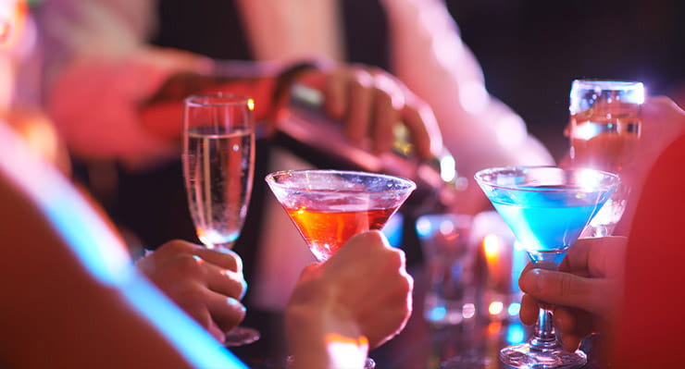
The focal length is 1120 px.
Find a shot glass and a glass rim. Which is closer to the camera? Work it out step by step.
Shot glass: at (448, 268), depth ~ 94.7 cm
Glass rim: at (347, 173), depth ~ 80.8 cm
Depths: 80.8 < 94.7
Closer: glass rim
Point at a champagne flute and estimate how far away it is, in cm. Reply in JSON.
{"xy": [219, 174], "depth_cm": 85.3}
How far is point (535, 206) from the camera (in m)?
0.77
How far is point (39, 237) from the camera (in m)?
0.54
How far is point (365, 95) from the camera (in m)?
1.07
